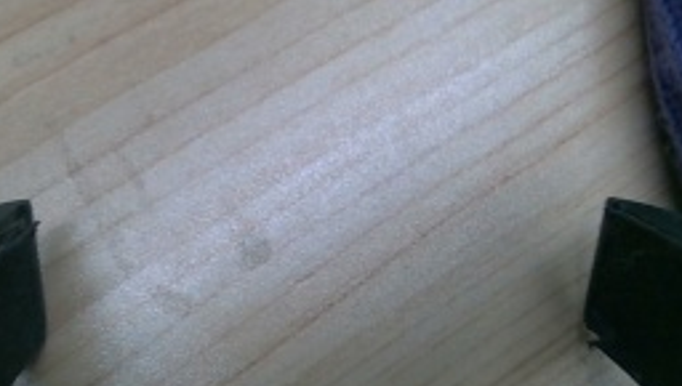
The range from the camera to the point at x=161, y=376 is 0.099 m.
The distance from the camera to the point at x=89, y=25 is 0.110 m.
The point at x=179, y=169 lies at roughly 0.108 m from the camera.
